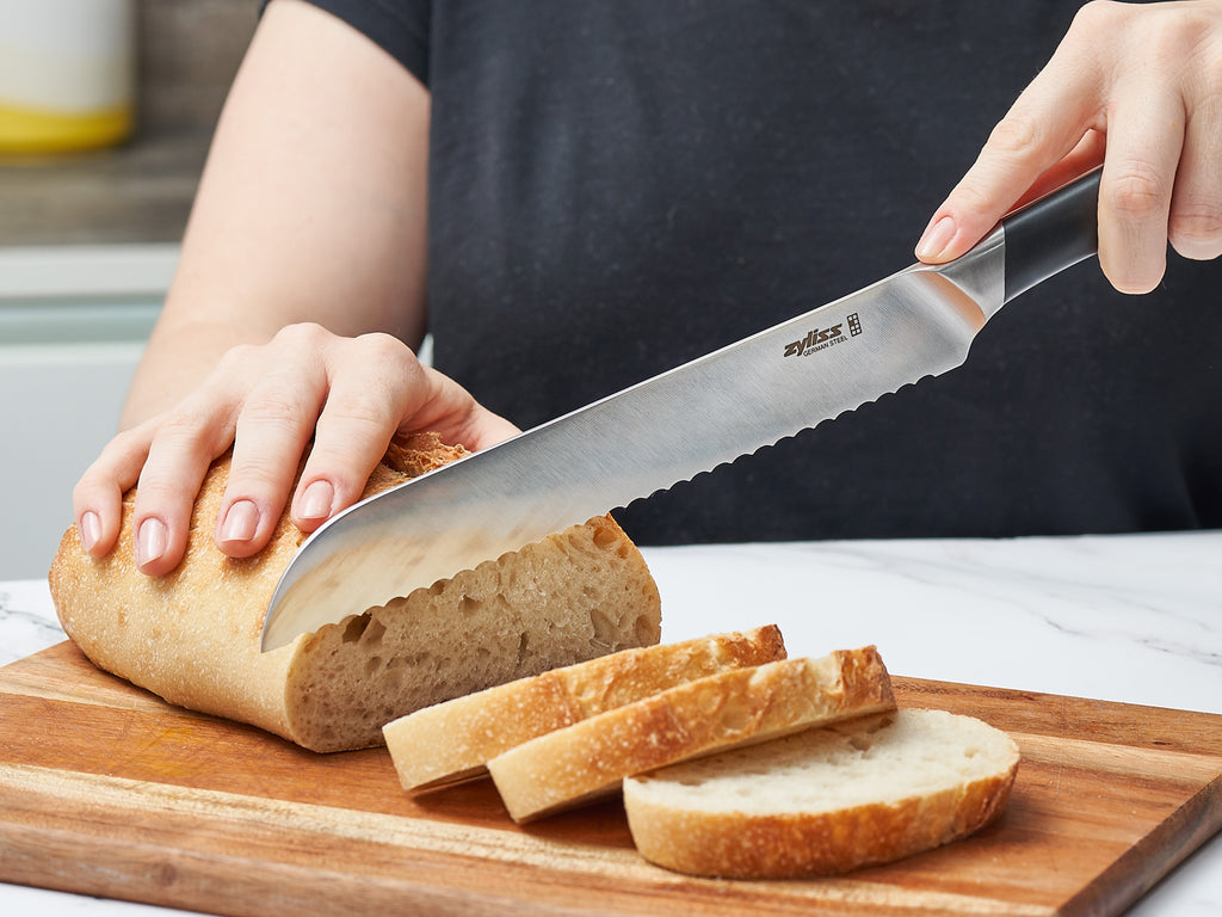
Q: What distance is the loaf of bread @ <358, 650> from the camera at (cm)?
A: About 54.8 centimeters from the camera.
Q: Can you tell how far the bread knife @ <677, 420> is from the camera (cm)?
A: The camera is 56.4 centimeters from the bread knife @ <677, 420>.
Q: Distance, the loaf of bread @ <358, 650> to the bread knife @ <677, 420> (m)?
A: Best guess: 0.103 meters.
